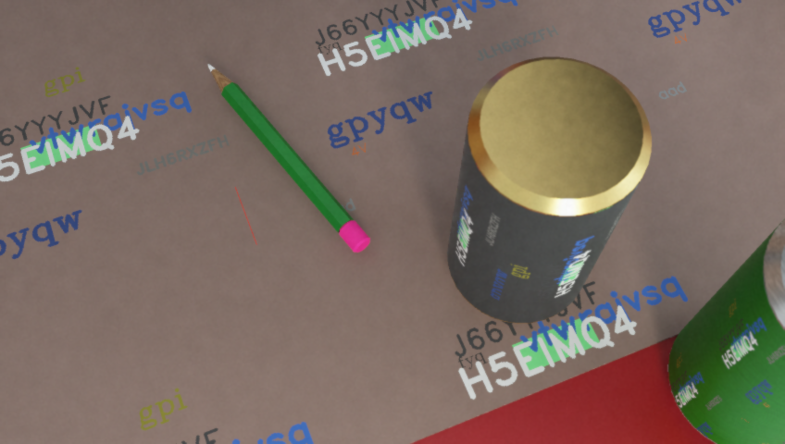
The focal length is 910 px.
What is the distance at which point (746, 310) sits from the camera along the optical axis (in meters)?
0.319

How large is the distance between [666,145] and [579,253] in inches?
5.55

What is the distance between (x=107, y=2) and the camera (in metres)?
0.497

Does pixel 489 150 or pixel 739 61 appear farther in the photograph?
pixel 739 61

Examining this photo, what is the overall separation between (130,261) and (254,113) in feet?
0.311

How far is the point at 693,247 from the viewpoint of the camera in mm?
438

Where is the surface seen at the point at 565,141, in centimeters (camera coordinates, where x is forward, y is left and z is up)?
(32.1, -6.1, 2.8)

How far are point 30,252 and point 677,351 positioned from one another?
11.86 inches

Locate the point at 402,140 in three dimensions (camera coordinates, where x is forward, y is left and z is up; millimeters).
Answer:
(462, -5, 41)

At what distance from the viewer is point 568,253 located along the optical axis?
0.346 meters

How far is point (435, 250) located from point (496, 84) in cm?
12.4

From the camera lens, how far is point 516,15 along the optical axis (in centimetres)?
49.6

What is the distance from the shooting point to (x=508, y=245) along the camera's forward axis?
346mm

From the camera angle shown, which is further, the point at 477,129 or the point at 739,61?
the point at 739,61

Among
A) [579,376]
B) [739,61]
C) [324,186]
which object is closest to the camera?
[579,376]

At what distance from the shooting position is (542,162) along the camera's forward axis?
1.042 feet

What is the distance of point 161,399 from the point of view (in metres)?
0.404

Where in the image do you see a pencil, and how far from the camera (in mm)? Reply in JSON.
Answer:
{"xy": [292, 163], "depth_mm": 445}
